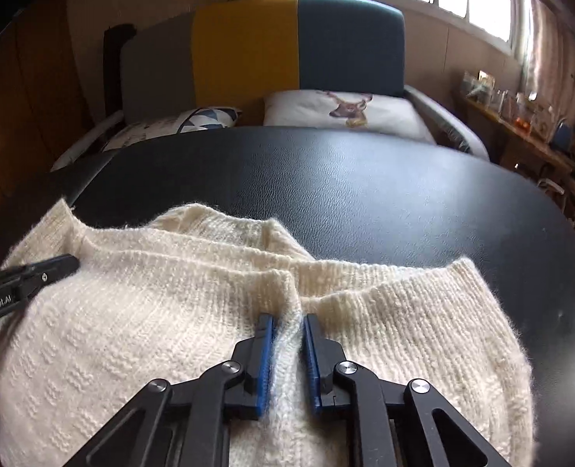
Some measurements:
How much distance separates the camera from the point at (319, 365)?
About 7.8 cm.
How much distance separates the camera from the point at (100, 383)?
About 7.5 cm.
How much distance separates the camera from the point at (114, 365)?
About 8.5 cm.
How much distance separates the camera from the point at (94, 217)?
About 20.4 cm.
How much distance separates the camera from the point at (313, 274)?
About 13.7 cm.
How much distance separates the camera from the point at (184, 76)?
About 72.9 cm.
